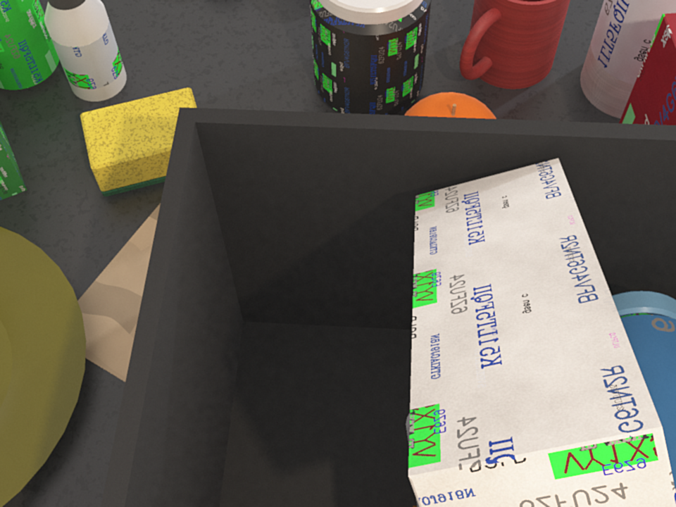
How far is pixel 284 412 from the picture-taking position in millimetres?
584

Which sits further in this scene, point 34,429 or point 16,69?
point 16,69

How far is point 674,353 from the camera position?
461 millimetres

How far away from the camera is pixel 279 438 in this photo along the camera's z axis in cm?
57.4

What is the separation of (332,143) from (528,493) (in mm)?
231

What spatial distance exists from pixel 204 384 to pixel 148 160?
231 mm

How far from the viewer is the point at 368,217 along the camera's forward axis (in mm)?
495

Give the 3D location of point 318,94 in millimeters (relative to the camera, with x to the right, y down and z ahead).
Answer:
(-16, -130, 727)

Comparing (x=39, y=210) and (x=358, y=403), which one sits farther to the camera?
(x=39, y=210)

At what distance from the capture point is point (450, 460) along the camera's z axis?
0.254 metres

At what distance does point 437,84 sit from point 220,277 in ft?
0.982

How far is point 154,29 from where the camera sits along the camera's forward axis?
2.518ft

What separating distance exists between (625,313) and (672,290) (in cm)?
7.7

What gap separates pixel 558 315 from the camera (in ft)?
0.997

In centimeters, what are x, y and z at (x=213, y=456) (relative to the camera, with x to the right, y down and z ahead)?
(-7.3, 12.0, 52.4)

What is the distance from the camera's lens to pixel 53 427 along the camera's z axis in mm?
569

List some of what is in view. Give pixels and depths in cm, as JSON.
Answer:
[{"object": "sponge", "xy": [133, 140], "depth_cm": 65.8}]

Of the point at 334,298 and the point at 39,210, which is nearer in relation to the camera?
the point at 334,298
